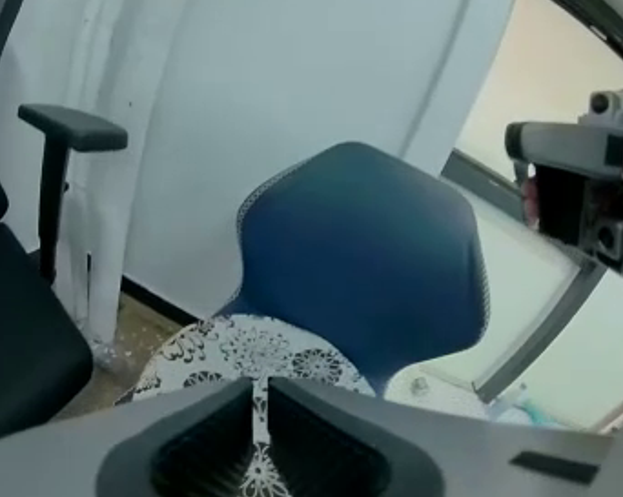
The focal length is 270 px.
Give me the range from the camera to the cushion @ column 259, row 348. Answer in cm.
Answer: 46.2 centimetres.
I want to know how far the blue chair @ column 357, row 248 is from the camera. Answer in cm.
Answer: 47.6 centimetres.
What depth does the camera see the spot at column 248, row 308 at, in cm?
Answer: 56.8 centimetres.
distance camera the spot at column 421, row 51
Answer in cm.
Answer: 53.6 centimetres.
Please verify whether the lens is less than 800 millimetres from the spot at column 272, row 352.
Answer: Yes.
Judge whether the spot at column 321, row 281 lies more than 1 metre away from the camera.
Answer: No.
